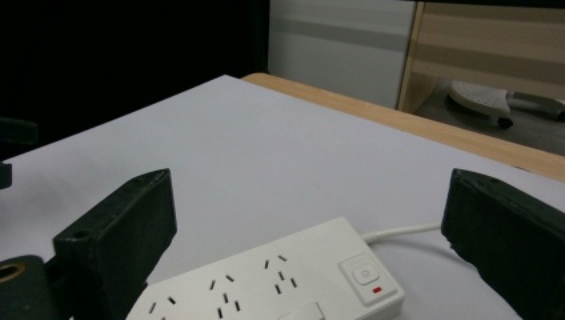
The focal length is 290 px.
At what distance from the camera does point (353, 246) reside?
239 mm

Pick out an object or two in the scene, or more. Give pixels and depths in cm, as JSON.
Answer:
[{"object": "strip", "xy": [280, 283], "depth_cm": 21.6}]

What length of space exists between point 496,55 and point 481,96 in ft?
1.735

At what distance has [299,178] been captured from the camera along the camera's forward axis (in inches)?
13.80

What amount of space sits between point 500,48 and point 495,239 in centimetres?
141.2

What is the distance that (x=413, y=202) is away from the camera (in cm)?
30.9

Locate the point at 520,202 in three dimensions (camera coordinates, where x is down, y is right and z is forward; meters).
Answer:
(0.010, 0.058, 0.070)

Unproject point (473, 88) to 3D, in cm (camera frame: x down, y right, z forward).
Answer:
(-42.4, 113.0, 168.5)

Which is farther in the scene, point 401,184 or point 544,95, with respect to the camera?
point 544,95

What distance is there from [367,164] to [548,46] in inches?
46.58

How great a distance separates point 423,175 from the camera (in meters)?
0.342

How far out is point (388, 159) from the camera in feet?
1.214

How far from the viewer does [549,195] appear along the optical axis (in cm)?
30.5

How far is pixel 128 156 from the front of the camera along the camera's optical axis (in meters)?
0.406

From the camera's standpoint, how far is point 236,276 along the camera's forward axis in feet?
0.728

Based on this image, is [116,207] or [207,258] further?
[207,258]

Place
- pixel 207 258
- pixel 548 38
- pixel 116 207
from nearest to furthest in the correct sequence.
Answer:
1. pixel 116 207
2. pixel 207 258
3. pixel 548 38

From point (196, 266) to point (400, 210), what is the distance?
209 millimetres
